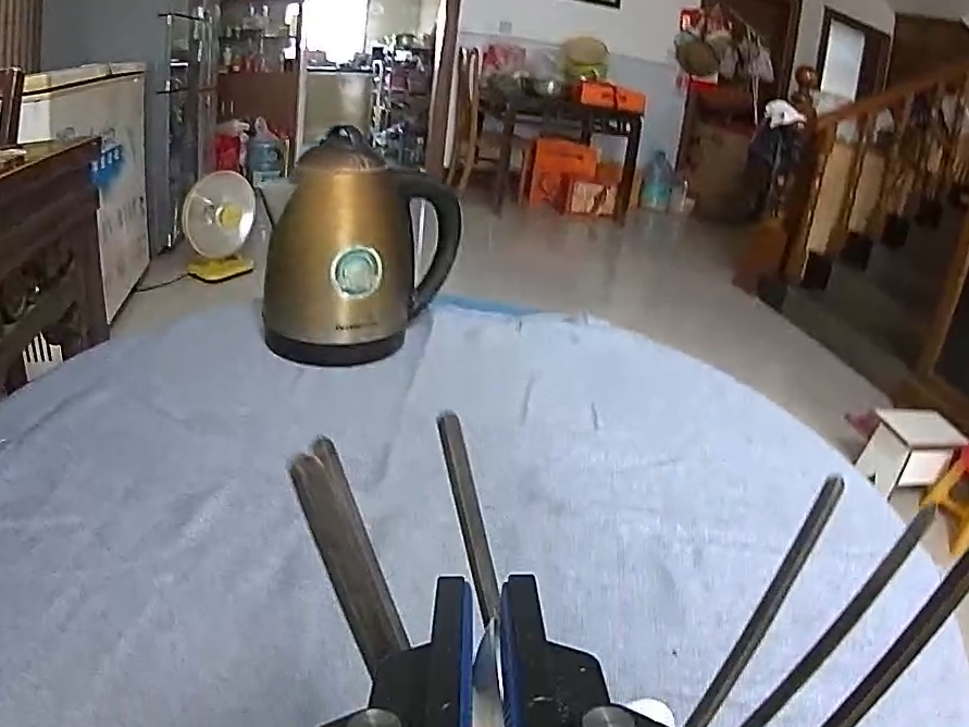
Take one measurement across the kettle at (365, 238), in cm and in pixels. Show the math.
True span ≈ 21.0 cm
Edges: (320, 365), (391, 168)
Span in the image = sqrt((391 - 320)^2 + (365 - 168)^2) = 209 px
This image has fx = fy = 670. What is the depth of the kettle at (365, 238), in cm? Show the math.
Distance from the camera = focal length * true span / span in the image = 670 * 21.0 / 209 = 67.3 cm
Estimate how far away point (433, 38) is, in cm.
414.1
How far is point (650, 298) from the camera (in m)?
2.901
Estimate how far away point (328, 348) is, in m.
0.657
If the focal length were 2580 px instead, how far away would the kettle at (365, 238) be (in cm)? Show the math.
Distance from the camera = focal length * true span / span in the image = 2580 * 21.0 / 209 = 259.2 cm
